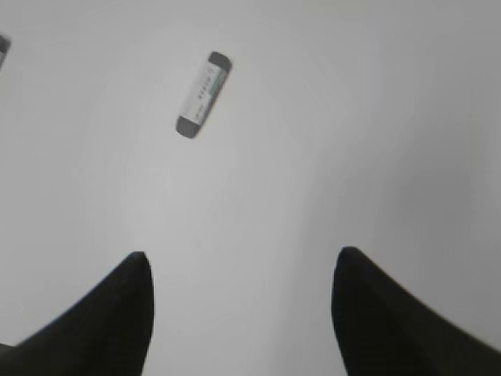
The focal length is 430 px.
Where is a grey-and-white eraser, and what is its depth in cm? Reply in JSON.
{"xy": [205, 92], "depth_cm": 31.0}
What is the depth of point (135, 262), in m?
0.11
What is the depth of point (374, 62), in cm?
30.9
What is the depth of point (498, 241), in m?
0.31
